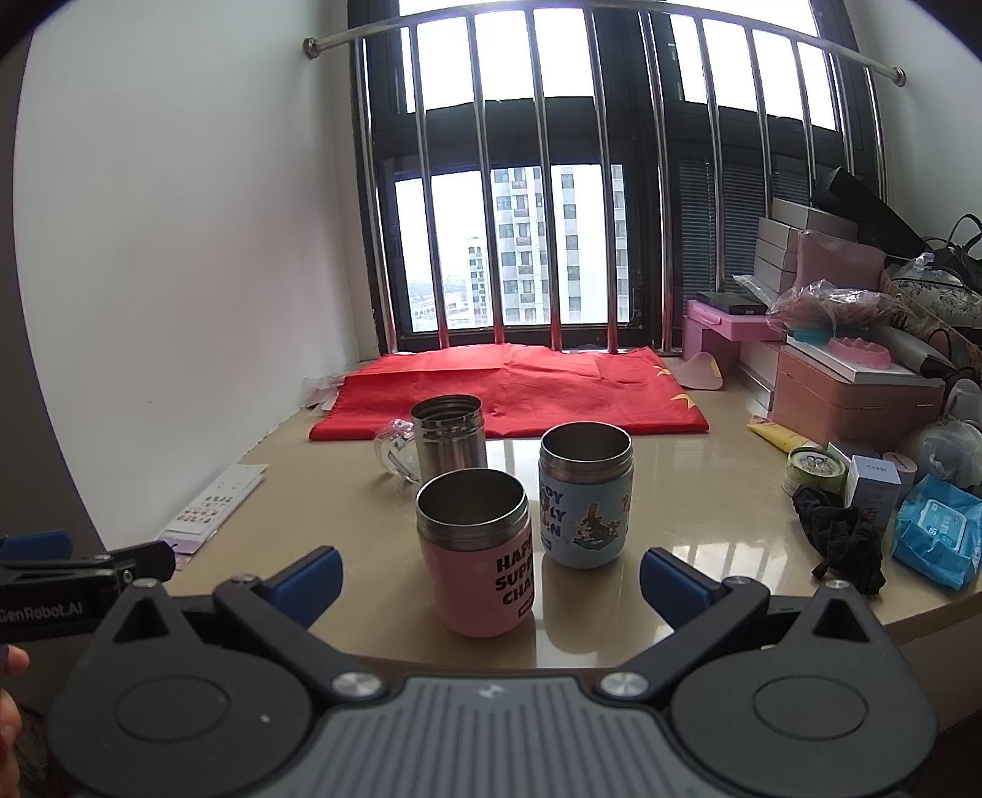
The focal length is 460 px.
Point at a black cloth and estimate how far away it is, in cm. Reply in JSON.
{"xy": [841, 538], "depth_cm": 33.3}
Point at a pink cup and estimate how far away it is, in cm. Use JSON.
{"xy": [475, 552], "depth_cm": 29.4}
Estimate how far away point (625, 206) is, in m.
0.959
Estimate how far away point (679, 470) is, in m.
0.549
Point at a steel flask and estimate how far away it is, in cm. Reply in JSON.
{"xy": [449, 439], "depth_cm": 38.3}
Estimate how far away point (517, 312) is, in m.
1.077
